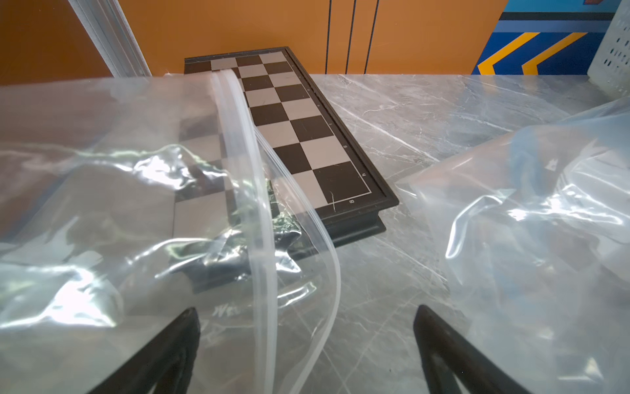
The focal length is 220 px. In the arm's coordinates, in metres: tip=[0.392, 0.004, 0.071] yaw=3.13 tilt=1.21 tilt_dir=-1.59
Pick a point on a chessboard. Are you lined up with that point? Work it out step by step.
Chessboard: at (299, 130)
Where the gripper would land if lowered straight down: (306, 346)
Offset right in the picture ≈ -0.009 m
Offset up in the picture ≈ 0.163 m
Picture right, in the arm's axes = (cos(yaw), sin(yaw)) = (cos(3.13), sin(3.13)) = (-1.000, 0.012)
Picture up, in the arm's axes = (-sin(yaw), cos(yaw)) = (-0.012, -1.000)
Move = offset right · picture right + offset up · picture up = -0.009 · (-1.000, 0.012) + 0.163 · (-0.012, -1.000) = (0.007, -0.163) m
Target = tip + move = (0.392, 0.004) + (0.007, -0.163) = (0.399, -0.159) m
Length of the move = √(0.007² + (-0.163)²) = 0.163 m
Lined up (within 0.02 m)? 0.163 ≥ 0.02, so no
